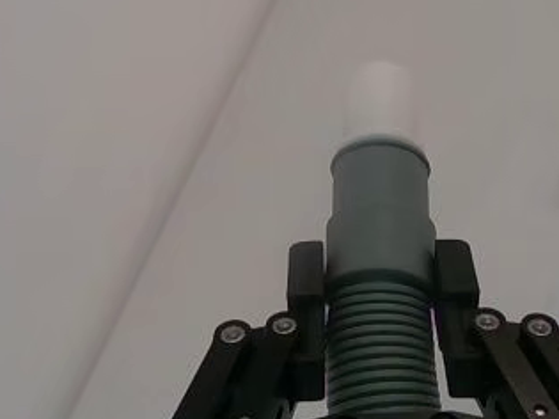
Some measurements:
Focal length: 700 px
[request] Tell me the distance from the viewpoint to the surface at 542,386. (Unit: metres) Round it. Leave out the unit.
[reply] 0.12
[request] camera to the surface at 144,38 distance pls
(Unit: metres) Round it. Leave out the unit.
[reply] 0.60
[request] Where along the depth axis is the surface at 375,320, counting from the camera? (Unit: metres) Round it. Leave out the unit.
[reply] 0.14
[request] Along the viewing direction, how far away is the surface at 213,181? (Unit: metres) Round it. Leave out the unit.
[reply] 0.49
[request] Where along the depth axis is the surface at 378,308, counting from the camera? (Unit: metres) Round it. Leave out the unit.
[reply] 0.14
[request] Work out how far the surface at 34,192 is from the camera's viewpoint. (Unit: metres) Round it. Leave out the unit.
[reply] 0.49
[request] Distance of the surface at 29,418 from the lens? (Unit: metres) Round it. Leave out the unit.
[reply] 0.49
